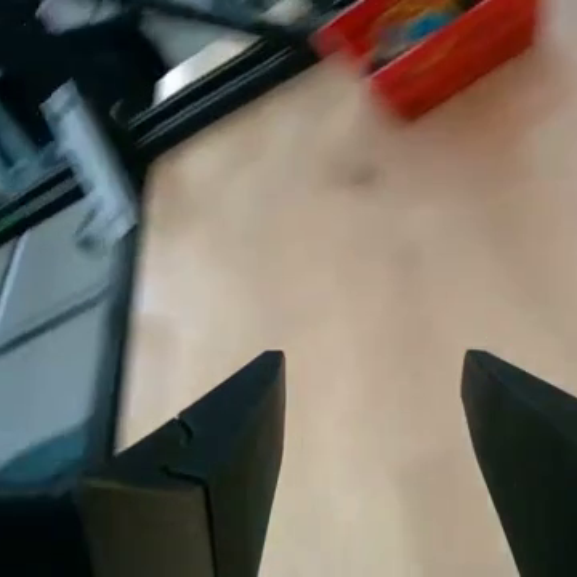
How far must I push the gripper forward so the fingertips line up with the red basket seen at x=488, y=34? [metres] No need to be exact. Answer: I'd say 0.31 metres.
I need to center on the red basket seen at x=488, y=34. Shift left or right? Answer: My answer: right.
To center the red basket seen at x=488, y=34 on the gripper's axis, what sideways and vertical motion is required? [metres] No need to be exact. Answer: You'd move 0.10 metres to the right and 0.09 metres up.
